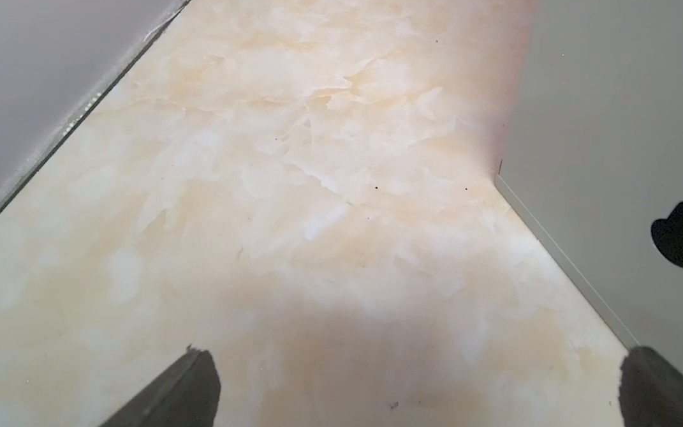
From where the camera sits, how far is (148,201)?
0.756 feet

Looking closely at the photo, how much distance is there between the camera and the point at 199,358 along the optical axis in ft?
0.341

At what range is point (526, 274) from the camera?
0.182m

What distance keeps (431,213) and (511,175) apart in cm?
4.1

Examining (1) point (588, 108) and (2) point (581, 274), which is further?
(2) point (581, 274)

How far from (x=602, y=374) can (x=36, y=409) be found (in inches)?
8.12

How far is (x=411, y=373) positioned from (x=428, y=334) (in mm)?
15

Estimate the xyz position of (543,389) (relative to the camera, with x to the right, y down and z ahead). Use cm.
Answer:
(7.5, 6.0, 16.0)

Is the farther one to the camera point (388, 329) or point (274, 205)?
point (274, 205)

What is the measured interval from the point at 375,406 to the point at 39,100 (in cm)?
29.9

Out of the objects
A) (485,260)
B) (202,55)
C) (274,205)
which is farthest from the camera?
(202,55)

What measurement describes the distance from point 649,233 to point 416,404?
98mm

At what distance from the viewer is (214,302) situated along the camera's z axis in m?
0.198

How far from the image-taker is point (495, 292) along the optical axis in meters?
0.181

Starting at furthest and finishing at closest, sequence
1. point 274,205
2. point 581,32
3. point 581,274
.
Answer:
point 274,205, point 581,274, point 581,32

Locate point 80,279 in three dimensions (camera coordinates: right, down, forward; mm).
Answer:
(-109, 24, 212)

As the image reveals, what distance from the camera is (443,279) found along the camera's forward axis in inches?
7.37

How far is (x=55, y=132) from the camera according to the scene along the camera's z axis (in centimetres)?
33.6

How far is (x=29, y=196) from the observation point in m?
0.242

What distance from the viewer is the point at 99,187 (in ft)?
0.785

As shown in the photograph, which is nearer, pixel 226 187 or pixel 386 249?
pixel 386 249

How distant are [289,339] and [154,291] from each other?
63mm

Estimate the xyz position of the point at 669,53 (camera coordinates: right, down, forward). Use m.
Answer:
(0.082, -0.036, 0.090)
